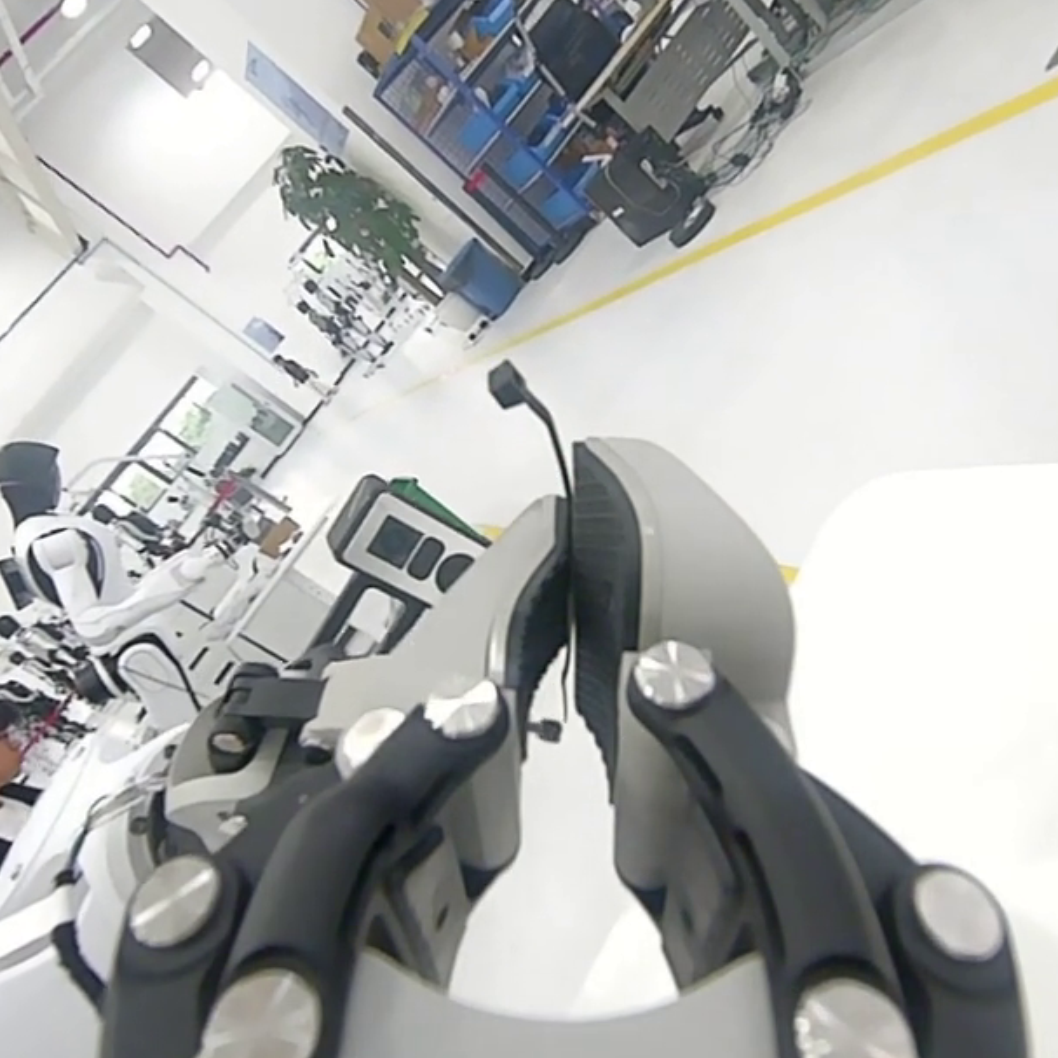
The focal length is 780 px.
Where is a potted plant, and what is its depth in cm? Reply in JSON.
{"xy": [339, 206], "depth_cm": 542.6}
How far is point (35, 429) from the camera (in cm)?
591.5
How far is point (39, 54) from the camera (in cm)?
598.8
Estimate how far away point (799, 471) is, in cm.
181.0
